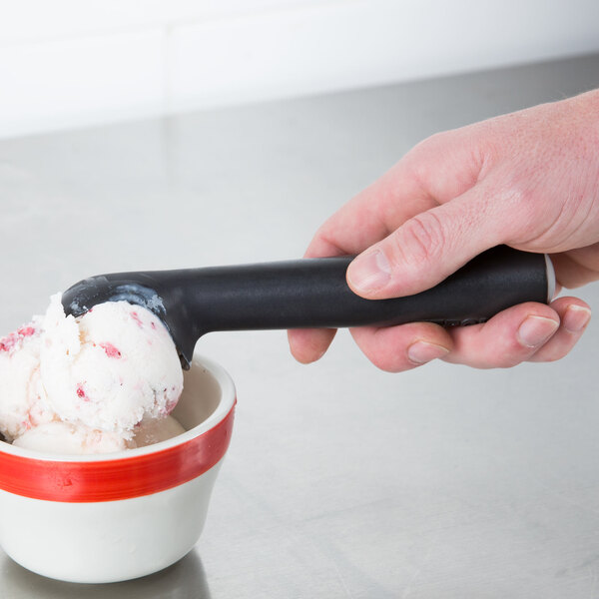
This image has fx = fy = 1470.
### From this photo, how wide is the scoop of ice cream at (108, 366), in mm?
53 mm.

### Estimate the distance from the camera to the ice cream scoop at (313, 294). (in mm)
548 mm.

### Estimate the camera's range to the scoop of ice cream at (108, 366). (in mm)
521 mm.

### So how long's the ice cream scoop at (313, 294), in mm?
183 mm.

